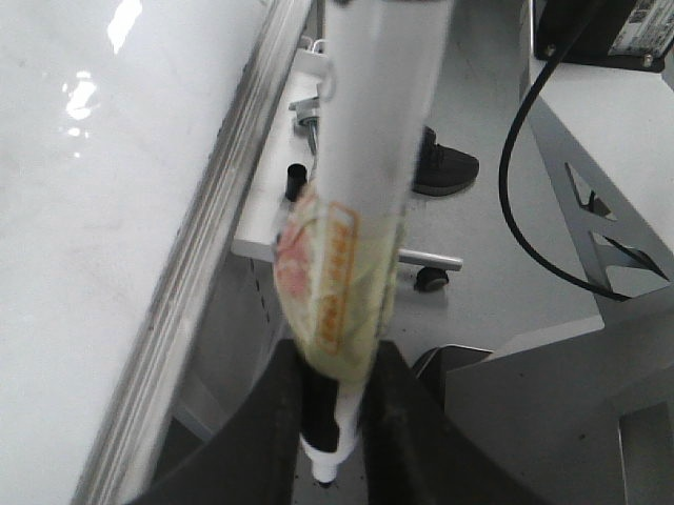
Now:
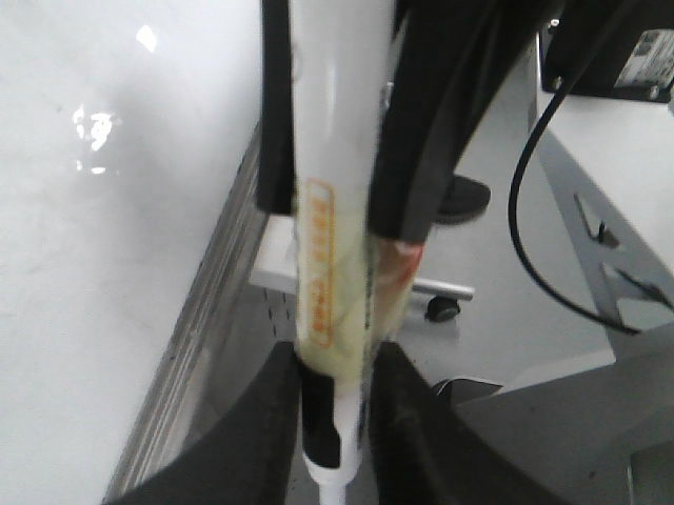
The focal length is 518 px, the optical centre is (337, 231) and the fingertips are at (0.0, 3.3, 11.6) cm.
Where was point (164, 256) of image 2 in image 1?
[139, 222]
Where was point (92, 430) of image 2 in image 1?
[65, 406]
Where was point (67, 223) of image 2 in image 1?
[33, 187]
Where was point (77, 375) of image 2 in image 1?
[47, 347]
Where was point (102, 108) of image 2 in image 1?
[72, 66]
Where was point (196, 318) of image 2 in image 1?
[175, 287]
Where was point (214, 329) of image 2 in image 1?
[194, 299]
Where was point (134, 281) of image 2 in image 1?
[107, 248]
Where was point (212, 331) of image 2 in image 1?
[192, 301]
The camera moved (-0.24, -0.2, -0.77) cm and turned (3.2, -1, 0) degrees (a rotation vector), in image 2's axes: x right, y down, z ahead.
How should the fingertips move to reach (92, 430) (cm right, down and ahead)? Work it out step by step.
Match in image 1: (65, 406)
Lens distortion: small
Corrected for the turn = (65, 406) rotated by (-3.2, 1, 0) degrees = (71, 437)
Parallax in x = 71 - 92 = -21 px
Pixels from centre = 71 - 337 = -266 px
Depth = (focal length * move right - pixels from centre * move ahead) / parallax = (518 * (-0.24) - (-266) * (-0.77)) / (-21) = (-124.32 - 204.82) / (-21) = -329.14 / (-21) = 15.7 cm
Right of the camera = (x - centre x) * depth / focal length = (92 - 337) * 15.7 / 518 = -7.4 cm
Down from the camera = (y - centre y) * depth / focal length = (430 - 231) * 15.7 / 518 = 6.0 cm
Offset = (right, down, depth) - fingertips = (-7.4, 6.0, 15.7) - (0.0, 3.3, 11.6) = (-7.4, 2.7, 4.1) cm
Would the fingertips close on that exact spot? no
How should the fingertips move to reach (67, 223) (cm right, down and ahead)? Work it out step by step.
Match in image 1: (33, 187)
Lens distortion: small
Corrected for the turn = (33, 187) rotated by (-3.2, 1, 0) degrees = (46, 216)
Parallax in x = 46 - 67 = -21 px
Pixels from centre = 46 - 337 = -291 px
Depth = (focal length * move right - pixels from centre * move ahead) / parallax = (518 * (-0.24) - (-291) * (-0.77)) / (-21) = (-124.32 - 224.07) / (-21) = -348.39 / (-21) = 16.6 cm
Right of the camera: about -8.5 cm
Down from the camera: about -0.3 cm
Offset = (right, down, depth) - fingertips = (-8.5, -0.3, 16.6) - (0.0, 3.3, 11.6) = (-8.5, -3.6, 5.0) cm
Would the fingertips close on that exact spot? no
